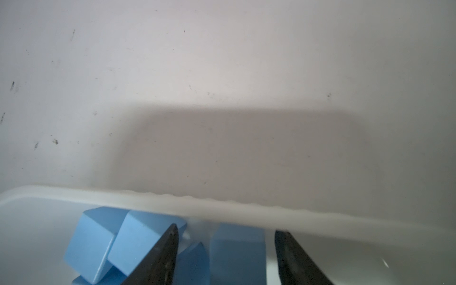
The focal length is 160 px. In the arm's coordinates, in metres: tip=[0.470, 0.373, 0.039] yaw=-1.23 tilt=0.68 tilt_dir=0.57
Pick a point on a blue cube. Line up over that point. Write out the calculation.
Blue cube: at (143, 228)
Going straight down, the gripper lands at: (227, 232)
Offset right in the picture ≈ -0.050 m
Offset up in the picture ≈ 0.002 m
Picture right, in the arm's axes = (cos(yaw), sin(yaw)) = (cos(-1.23), sin(-1.23)) = (0.334, -0.942)
Picture up, in the arm's axes = (-sin(yaw), cos(yaw)) = (0.942, 0.334)
Move = offset right * picture right + offset up * picture up = -0.050 * (0.334, -0.942) + 0.002 * (0.942, 0.334) = (-0.015, 0.048) m
New position = tip + move = (0.470, 0.373) + (-0.015, 0.048) = (0.455, 0.421) m
Distance to move = sqrt((-0.015)^2 + 0.048^2) = 0.050 m
Lined up before moving (within 0.02 m)? 0.050 >= 0.02, so no
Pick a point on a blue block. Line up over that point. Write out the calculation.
Blue block: at (100, 221)
Going straight down, the gripper lands at: (227, 232)
Offset right in the picture ≈ -0.083 m
Offset up in the picture ≈ 0.003 m
Picture right, in the arm's axes = (cos(yaw), sin(yaw)) = (cos(-1.23), sin(-1.23)) = (0.334, -0.942)
Picture up, in the arm's axes = (-sin(yaw), cos(yaw)) = (0.942, 0.334)
Move = offset right * picture right + offset up * picture up = -0.083 * (0.334, -0.942) + 0.003 * (0.942, 0.334) = (-0.025, 0.079) m
New position = tip + move = (0.470, 0.373) + (-0.025, 0.079) = (0.445, 0.452) m
Distance to move = sqrt((-0.025)^2 + 0.079^2) = 0.083 m
Lined up before moving (within 0.02 m)? 0.083 >= 0.02, so no
